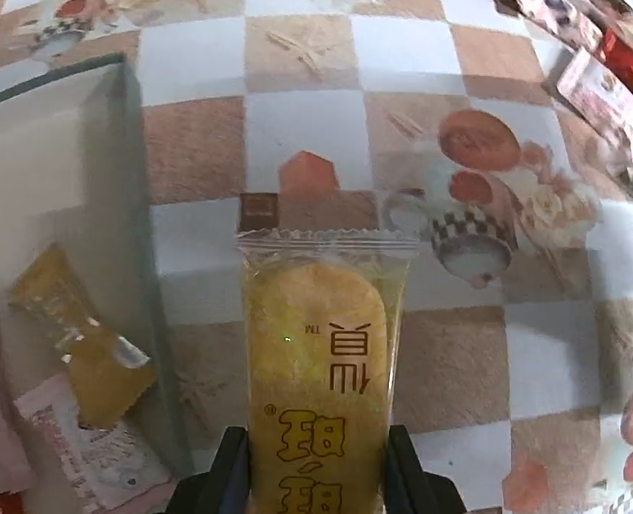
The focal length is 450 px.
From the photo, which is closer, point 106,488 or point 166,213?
point 106,488

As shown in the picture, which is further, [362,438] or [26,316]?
[26,316]

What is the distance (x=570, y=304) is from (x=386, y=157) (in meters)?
0.145

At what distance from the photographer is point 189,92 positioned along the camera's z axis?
0.257 m

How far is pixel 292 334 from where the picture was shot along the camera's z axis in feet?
0.344

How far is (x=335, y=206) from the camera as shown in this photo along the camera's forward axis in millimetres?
247

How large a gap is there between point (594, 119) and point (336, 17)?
0.201m

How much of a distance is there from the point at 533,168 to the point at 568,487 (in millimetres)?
206

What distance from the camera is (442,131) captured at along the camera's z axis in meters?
0.265

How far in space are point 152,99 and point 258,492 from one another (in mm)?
238

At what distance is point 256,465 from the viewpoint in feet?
0.337

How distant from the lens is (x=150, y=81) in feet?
0.845

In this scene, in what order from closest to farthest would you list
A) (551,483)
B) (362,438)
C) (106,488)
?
(362,438) → (106,488) → (551,483)

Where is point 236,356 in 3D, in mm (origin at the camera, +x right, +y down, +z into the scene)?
(-41, 51, 224)

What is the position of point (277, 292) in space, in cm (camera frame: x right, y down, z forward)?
(-0.9, 0.8, 10.7)

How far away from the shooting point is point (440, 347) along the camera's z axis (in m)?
0.234

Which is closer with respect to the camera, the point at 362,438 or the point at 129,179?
the point at 362,438

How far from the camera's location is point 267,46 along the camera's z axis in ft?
0.878

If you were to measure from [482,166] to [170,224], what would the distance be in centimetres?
18.9

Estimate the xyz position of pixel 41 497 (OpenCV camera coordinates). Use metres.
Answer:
(-0.155, 0.126, 0.186)

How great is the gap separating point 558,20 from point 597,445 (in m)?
0.327

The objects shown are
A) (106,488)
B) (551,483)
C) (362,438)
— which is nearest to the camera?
(362,438)

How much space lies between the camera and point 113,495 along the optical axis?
17.7 centimetres
